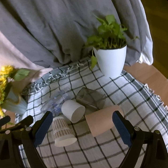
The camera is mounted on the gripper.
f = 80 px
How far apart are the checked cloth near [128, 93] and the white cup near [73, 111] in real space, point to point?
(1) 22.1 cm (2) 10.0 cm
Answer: 1
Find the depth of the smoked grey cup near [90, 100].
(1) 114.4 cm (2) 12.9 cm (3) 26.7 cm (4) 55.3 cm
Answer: 3
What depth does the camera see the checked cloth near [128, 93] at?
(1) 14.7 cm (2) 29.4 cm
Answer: 2
